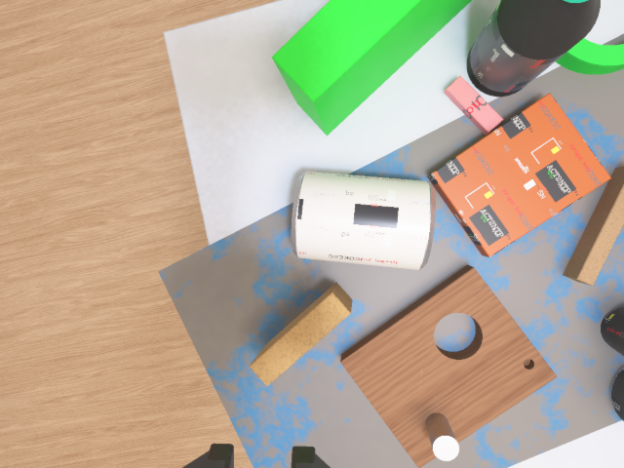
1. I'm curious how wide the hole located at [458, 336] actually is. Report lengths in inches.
1.6 inches
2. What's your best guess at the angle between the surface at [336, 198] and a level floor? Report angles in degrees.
24 deg
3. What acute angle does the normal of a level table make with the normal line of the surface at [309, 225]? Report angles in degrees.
12 deg
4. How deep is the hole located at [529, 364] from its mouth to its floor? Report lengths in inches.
0.4 inches
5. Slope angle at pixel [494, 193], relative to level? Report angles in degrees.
0 deg
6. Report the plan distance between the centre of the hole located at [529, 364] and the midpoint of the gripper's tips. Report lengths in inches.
7.0 inches
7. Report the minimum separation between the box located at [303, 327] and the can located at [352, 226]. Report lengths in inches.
0.9 inches
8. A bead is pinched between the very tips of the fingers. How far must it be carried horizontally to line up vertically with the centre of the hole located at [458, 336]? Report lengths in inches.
4.6 inches
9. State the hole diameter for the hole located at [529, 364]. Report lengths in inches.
0.4 inches
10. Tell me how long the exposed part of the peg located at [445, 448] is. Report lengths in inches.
1.7 inches
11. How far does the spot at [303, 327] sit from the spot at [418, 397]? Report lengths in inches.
4.9 inches
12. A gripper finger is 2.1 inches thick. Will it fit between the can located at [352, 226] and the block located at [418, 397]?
no
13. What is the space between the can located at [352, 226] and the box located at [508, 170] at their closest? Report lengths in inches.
0.3 inches
